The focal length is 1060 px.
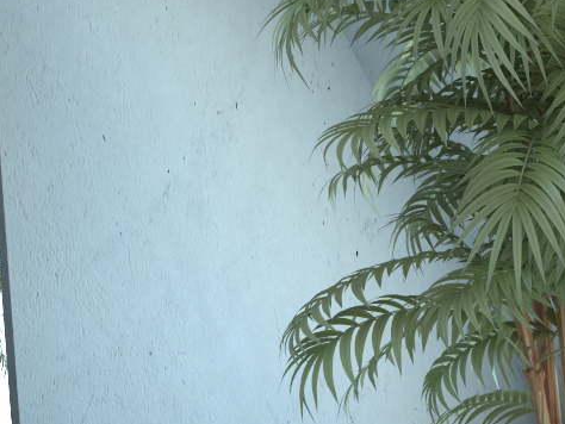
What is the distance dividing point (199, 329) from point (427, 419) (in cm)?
104

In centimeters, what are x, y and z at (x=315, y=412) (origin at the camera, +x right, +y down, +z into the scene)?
(9, 55, 294)

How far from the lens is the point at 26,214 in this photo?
2229mm

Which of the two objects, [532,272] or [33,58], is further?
[33,58]

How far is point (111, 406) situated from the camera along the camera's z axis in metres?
2.39

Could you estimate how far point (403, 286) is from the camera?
3.28 metres

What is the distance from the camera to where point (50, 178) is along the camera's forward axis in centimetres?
228

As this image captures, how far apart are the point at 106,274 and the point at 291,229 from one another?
661 mm

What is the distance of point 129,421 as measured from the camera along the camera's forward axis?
7.97ft

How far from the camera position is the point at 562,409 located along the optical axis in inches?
149

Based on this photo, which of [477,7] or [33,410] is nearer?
[477,7]

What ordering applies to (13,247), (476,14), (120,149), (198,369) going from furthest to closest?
(198,369)
(120,149)
(13,247)
(476,14)

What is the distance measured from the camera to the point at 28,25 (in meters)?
2.25

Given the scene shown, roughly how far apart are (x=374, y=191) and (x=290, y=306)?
0.51 meters

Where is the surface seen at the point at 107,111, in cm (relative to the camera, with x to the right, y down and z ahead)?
(-40, -23, 241)

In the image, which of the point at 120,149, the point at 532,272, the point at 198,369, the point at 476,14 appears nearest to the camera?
the point at 476,14

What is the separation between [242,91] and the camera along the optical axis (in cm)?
276

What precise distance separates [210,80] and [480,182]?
4.52ft

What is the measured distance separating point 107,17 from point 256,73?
1.70 ft

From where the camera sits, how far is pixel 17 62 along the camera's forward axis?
7.28 feet

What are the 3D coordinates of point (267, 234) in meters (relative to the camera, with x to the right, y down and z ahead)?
(-0.04, 0.06, 2.82)

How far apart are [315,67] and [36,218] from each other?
41.7 inches

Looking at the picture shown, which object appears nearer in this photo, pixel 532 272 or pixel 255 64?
pixel 532 272
